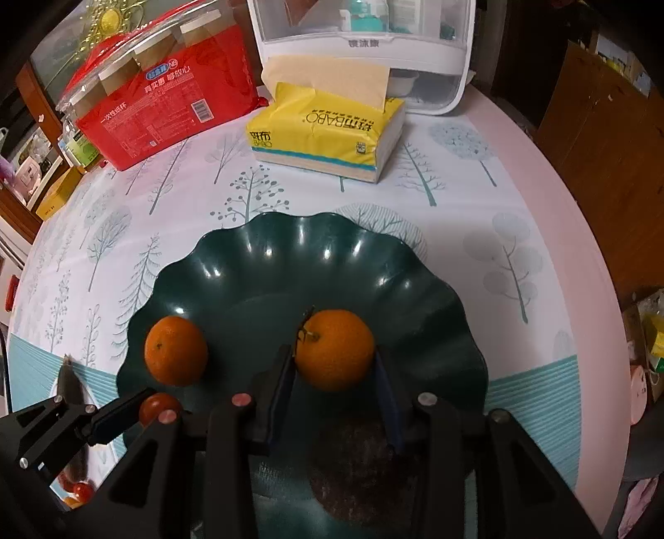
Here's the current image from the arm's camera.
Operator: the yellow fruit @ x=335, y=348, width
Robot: 3.4 cm
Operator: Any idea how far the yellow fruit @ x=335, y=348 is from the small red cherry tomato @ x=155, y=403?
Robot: Somewhere around 11.2 cm.
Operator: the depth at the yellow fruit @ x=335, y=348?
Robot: That's 10.4 cm.
